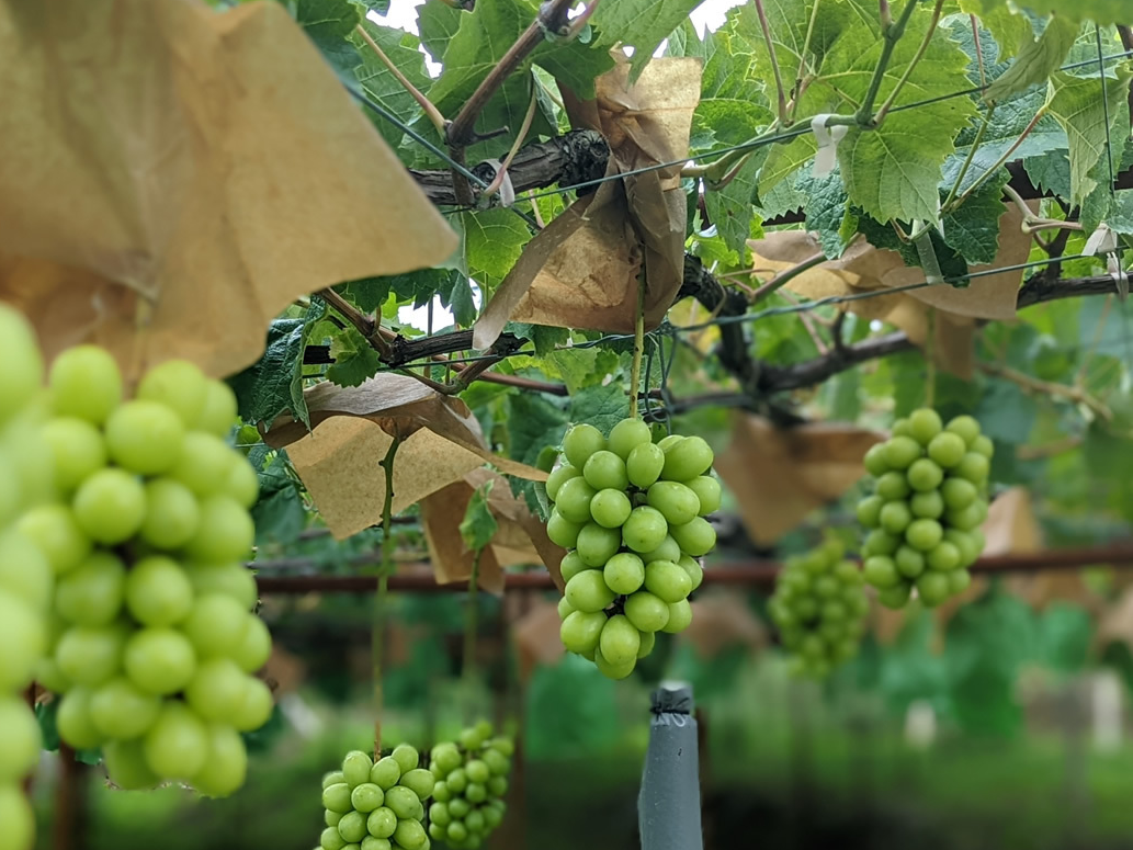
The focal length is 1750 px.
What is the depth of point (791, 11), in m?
1.235
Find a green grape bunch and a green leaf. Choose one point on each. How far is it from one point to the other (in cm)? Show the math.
Green grape bunch: at (149, 573), depth ≈ 82.3 cm
Green leaf: at (845, 83), depth ≈ 127.0 cm
Gap across the image ≈ 56.6 cm
Depth gap = 127.0 − 82.3 = 44.7 cm
Total distance = √(gap across the image² + depth gap²) = √(56.6² + 44.7²) = 72.1 cm
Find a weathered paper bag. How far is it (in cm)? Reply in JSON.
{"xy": [612, 216], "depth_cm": 115.7}
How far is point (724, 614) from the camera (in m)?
3.663
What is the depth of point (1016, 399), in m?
1.952
